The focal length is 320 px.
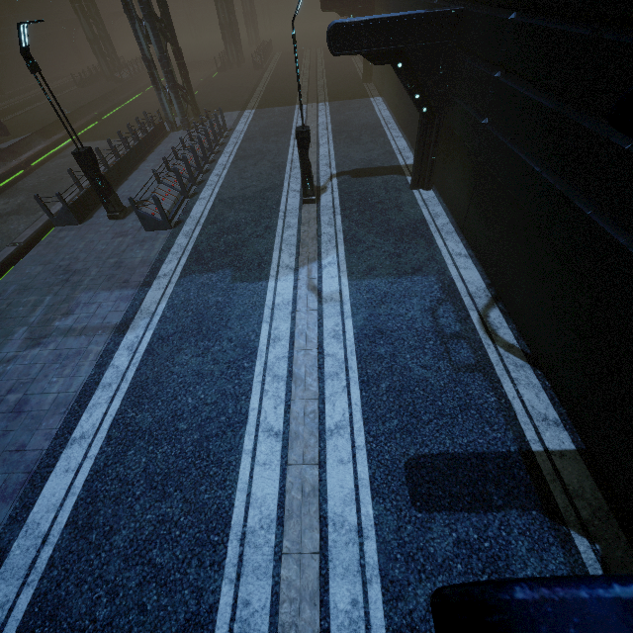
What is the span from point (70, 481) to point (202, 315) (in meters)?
4.23

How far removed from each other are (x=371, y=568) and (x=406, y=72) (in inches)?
476

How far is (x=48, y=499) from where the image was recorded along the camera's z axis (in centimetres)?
549

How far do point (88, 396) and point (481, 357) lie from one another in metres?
8.50

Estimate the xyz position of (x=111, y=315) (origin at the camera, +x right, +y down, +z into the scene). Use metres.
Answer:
(-5.59, -0.04, 8.62)

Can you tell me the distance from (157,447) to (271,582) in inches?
121

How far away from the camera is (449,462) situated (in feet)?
17.6

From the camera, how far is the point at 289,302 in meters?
8.41

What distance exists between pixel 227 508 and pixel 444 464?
12.0 feet

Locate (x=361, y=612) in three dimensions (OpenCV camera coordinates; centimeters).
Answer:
(60, 392, 419)

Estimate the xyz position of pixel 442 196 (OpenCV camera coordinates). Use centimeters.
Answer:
(451, -430, 1132)

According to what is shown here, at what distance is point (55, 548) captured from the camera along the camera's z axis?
4984mm

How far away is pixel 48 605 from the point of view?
451 centimetres

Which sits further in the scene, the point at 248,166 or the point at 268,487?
the point at 248,166

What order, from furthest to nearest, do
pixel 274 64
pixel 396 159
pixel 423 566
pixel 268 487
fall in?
pixel 274 64
pixel 396 159
pixel 268 487
pixel 423 566

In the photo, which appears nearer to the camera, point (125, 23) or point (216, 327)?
point (216, 327)

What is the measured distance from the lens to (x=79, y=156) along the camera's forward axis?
10.7 metres

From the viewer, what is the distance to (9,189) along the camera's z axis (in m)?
18.5

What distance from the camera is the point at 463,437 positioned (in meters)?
5.62

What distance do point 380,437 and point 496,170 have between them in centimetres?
645

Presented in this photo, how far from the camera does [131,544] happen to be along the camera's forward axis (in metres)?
4.94

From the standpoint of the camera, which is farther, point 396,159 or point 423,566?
point 396,159

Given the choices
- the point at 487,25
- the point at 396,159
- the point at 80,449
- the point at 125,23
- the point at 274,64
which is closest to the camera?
the point at 80,449
